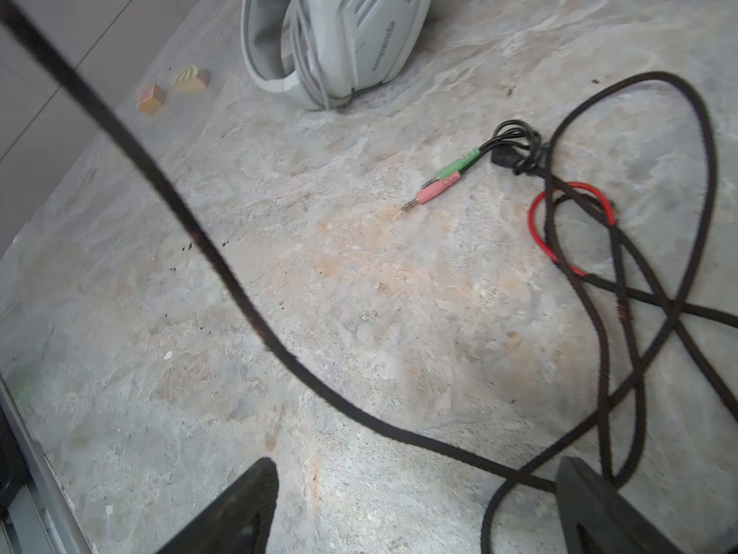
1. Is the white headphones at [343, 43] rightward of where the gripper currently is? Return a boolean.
false
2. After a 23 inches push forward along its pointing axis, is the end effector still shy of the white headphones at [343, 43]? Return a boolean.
false
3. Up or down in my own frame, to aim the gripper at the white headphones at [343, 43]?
up
